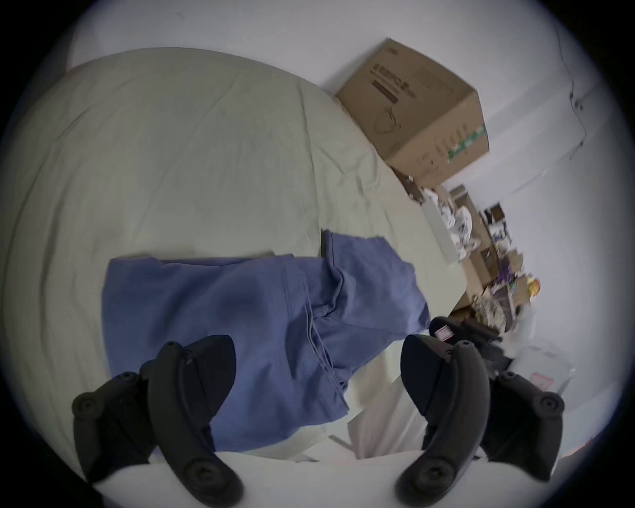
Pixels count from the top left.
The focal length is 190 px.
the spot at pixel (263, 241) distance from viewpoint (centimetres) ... 20.9
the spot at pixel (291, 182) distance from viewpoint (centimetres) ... 27.7
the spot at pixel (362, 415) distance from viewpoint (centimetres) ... 18.2
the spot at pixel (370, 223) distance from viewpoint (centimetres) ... 36.8
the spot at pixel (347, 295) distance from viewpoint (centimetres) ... 21.6
